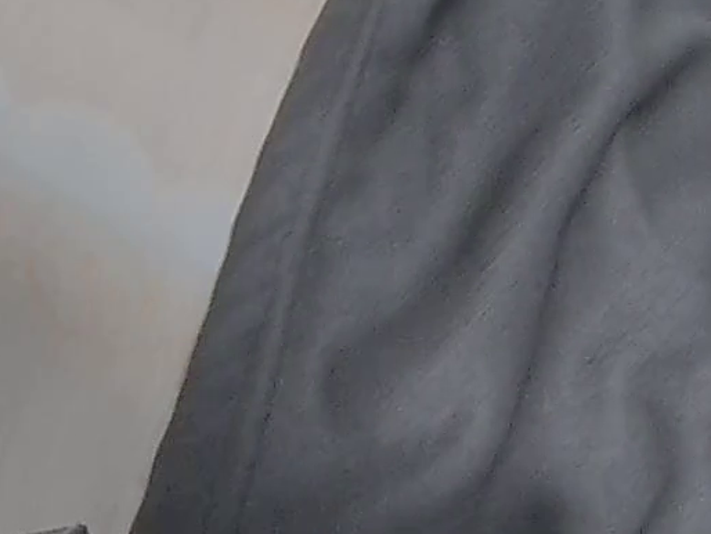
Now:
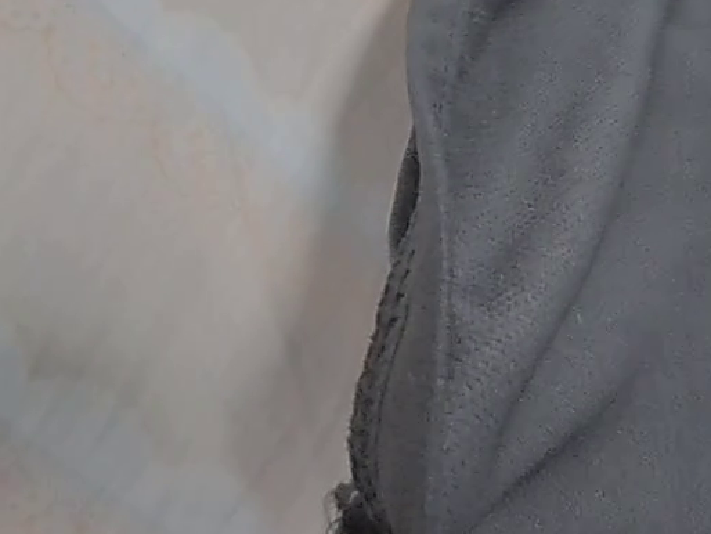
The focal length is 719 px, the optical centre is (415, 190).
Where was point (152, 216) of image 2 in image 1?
[54, 381]
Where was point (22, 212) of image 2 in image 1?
out of view
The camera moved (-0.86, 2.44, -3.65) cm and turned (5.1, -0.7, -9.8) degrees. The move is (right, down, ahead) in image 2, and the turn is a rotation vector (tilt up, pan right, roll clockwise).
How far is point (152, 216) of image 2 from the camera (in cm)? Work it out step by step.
Same point in image 1: (54, 381)
Lens distortion: too large to triangulate
Depth ≈ 14.0 cm
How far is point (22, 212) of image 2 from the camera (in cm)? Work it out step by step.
Same point in image 1: out of view, so can't triangulate
Depth ≈ 12.6 cm
